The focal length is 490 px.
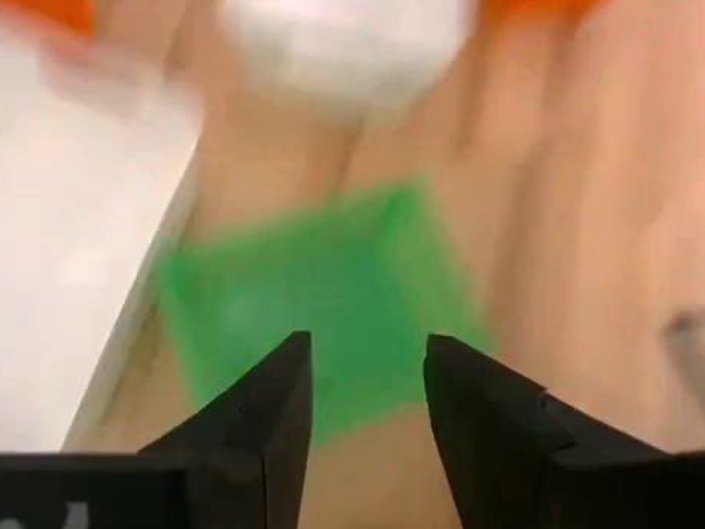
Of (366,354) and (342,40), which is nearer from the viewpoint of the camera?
(342,40)

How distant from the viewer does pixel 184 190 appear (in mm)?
307

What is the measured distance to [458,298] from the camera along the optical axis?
0.330 meters

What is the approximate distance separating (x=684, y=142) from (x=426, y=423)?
30.2 cm

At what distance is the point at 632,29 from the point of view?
0.410 m

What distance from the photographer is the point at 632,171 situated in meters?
0.380

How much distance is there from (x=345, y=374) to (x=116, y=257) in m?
0.157

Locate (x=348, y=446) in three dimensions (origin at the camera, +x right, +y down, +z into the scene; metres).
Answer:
(-0.003, 0.109, 0.296)

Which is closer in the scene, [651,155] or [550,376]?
[550,376]

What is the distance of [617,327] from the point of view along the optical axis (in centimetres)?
35.1

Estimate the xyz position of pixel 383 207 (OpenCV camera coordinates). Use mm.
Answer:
(20, -38, 332)

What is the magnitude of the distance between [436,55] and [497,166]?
114 millimetres

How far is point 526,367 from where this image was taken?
33.1 centimetres

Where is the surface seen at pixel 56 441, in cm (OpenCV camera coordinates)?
(-16.4, 9.8, 26.3)

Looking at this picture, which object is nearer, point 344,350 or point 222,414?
point 222,414

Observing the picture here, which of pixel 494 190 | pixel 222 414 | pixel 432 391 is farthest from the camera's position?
pixel 494 190

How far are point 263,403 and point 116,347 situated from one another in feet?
0.808

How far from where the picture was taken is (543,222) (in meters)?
0.355

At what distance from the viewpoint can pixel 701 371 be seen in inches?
14.06

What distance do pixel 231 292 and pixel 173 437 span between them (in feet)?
0.804

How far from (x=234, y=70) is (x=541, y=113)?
0.744 ft

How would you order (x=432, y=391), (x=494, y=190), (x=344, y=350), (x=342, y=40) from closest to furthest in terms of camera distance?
(x=432, y=391)
(x=342, y=40)
(x=344, y=350)
(x=494, y=190)

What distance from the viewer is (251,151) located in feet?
1.054
